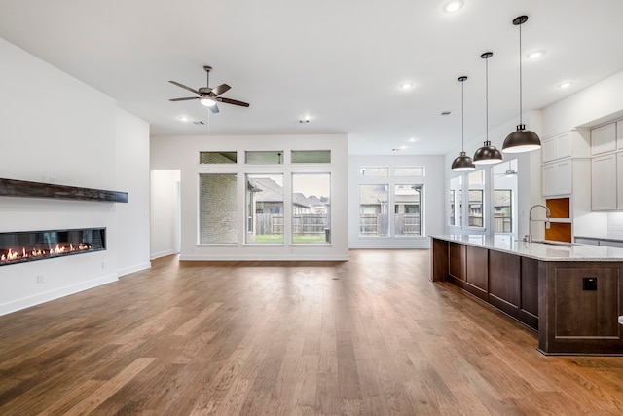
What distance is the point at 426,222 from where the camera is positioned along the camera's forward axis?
10.8 metres

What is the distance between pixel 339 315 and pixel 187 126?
5962 mm

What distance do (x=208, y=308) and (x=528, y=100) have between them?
662 centimetres

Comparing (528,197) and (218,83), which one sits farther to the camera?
(528,197)

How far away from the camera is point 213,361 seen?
2502 mm

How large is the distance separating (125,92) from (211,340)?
15.3 feet

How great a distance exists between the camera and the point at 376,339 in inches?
116

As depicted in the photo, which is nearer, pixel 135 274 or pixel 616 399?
pixel 616 399

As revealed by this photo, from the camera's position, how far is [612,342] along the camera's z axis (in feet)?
8.61

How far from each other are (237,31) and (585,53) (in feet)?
14.8

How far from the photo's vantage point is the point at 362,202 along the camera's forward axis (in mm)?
10945

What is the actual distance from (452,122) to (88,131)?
7310 millimetres

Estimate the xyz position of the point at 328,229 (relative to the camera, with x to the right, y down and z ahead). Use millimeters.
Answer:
(460, 578, 8133)

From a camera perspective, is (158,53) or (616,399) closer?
(616,399)

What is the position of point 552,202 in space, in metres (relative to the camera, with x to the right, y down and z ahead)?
(4.90, -0.12, 6.12)

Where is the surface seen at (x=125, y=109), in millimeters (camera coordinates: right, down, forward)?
(-3819, -2014, 6176)

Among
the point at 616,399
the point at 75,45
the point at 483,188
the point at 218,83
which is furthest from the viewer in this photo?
the point at 483,188

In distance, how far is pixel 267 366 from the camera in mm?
2420

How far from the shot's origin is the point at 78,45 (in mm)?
3848

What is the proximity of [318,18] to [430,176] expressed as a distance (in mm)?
8670

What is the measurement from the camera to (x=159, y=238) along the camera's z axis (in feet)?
29.7

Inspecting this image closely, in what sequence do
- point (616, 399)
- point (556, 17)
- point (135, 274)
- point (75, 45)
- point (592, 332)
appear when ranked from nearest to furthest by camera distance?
1. point (616, 399)
2. point (592, 332)
3. point (556, 17)
4. point (75, 45)
5. point (135, 274)

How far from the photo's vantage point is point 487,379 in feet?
7.29
